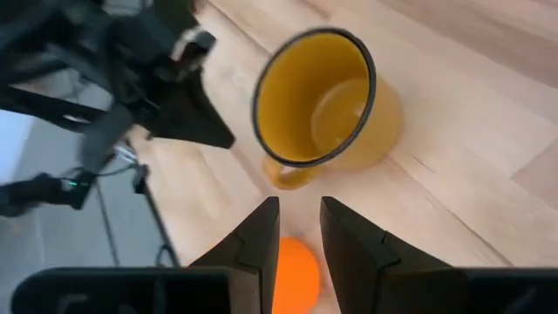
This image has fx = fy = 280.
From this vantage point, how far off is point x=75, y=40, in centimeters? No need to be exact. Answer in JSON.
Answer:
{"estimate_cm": 23}
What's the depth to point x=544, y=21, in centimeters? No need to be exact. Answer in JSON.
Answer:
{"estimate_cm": 21}
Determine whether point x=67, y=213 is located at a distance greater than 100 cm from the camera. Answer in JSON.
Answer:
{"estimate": true}
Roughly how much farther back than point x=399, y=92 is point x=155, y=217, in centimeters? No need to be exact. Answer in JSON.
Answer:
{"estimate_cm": 24}
